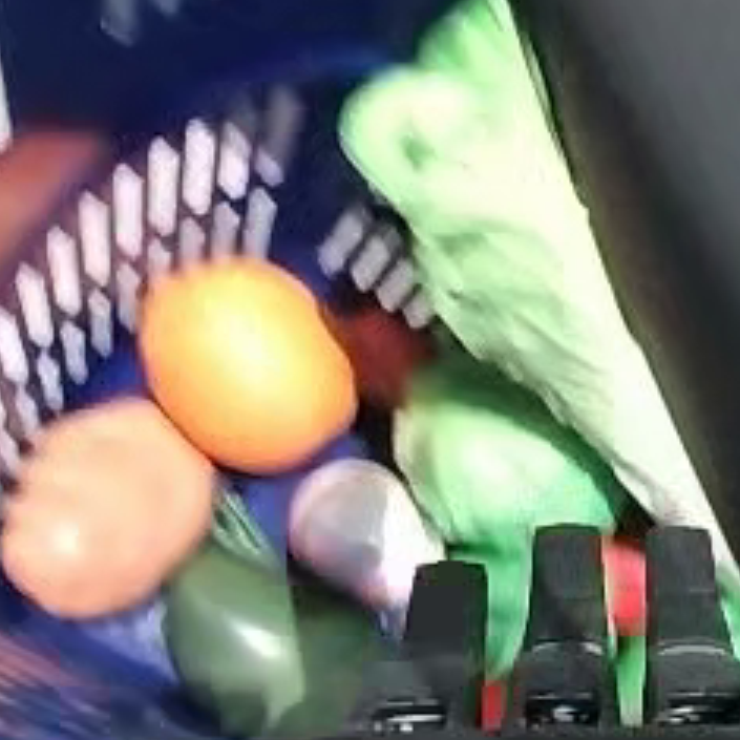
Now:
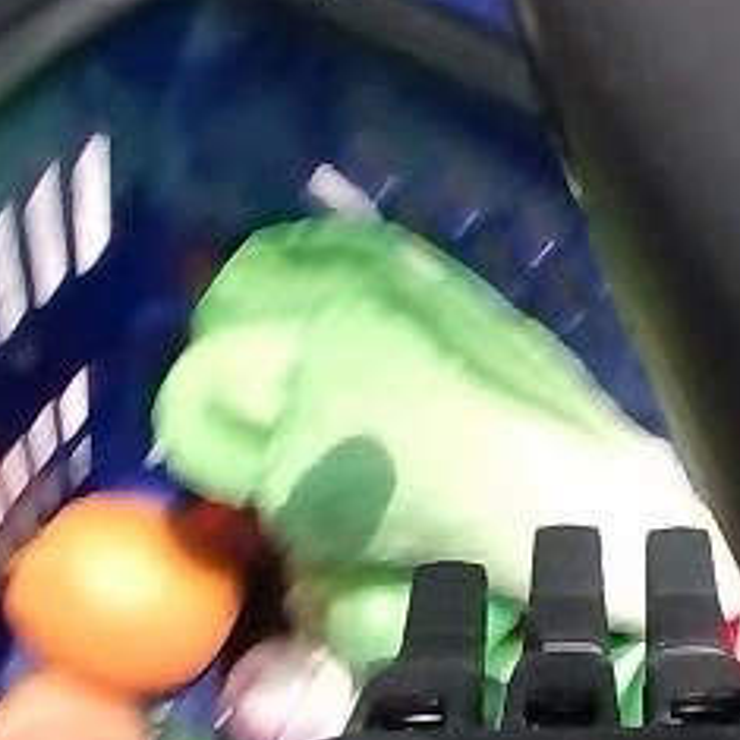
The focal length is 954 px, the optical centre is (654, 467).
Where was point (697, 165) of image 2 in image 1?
on the gripper
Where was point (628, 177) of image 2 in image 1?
on the gripper
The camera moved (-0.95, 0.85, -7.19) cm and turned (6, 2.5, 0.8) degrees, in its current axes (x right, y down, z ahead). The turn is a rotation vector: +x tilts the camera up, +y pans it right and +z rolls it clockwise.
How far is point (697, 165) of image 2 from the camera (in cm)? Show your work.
In image 1: it moves with the camera, so can't triangulate
Estimated depth: about 6.6 cm
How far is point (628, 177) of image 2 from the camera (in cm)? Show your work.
In image 1: it moves with the camera, so can't triangulate
Estimated depth: about 7.2 cm
